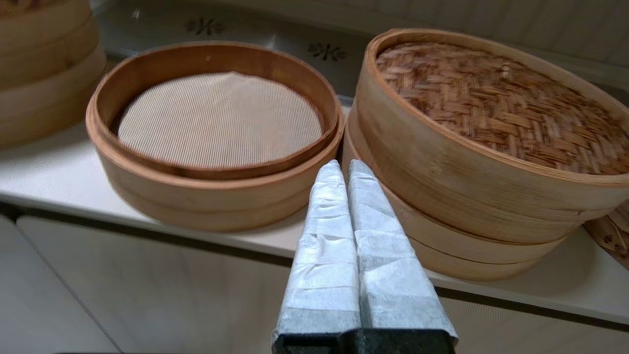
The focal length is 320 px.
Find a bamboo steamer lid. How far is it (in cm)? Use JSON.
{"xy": [213, 197], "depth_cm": 27.0}
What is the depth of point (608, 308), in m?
0.32
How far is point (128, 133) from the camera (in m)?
0.34
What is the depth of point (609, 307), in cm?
32.5
